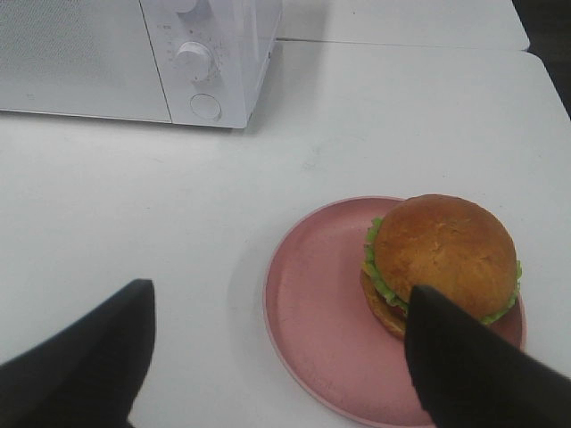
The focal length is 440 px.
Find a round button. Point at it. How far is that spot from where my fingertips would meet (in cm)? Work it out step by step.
Where the fingertips would meet: at (286, 312), depth ≈ 12.0 cm
Round button: at (205, 106), depth ≈ 52.0 cm
Ahead = object depth - fingertip depth = 52.0 - 12.0 = 40.0 cm
Right of the fingertips ≈ -9.4 cm
Down from the fingertips ≈ -13.7 cm
Total distance = √(ahead² + right² + down²) = √(40.0² + (-9.4)² + (-13.7)²) = 43.3 cm
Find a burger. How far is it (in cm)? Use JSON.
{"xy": [439, 241], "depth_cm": 31.1}
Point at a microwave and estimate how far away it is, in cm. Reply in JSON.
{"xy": [169, 61], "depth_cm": 48.2}
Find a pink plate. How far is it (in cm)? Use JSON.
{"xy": [334, 347], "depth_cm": 36.2}
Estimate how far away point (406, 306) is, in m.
0.33
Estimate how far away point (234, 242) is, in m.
0.44
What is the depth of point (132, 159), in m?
0.53
